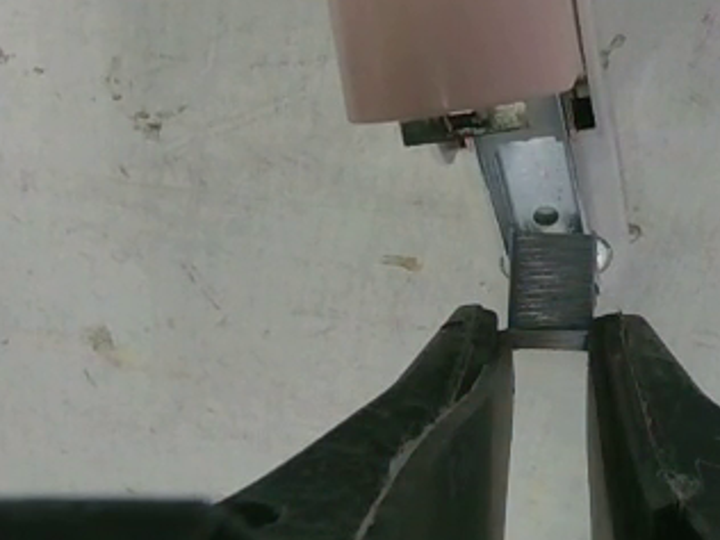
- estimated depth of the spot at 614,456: 87 mm
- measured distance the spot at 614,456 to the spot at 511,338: 53 mm
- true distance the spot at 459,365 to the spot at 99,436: 143 mm
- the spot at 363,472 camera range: 83 mm
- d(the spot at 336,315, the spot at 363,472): 120 mm
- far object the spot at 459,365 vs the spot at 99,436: the spot at 99,436
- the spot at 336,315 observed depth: 203 mm
